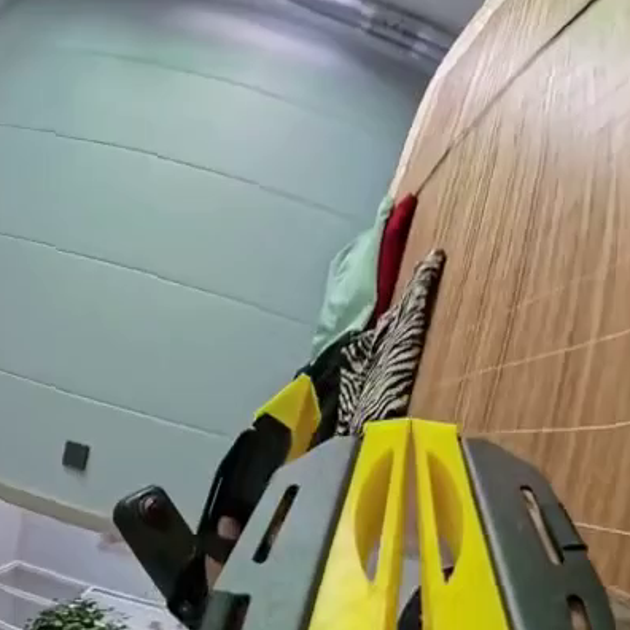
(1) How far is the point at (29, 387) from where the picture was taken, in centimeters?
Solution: 164.5cm
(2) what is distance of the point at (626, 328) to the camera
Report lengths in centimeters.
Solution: 24.9cm
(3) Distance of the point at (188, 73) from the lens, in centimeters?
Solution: 214.4cm
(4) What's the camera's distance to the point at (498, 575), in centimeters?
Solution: 6.2cm
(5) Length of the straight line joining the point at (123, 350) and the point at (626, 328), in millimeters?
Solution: 1776mm
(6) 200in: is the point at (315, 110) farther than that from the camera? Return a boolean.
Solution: False
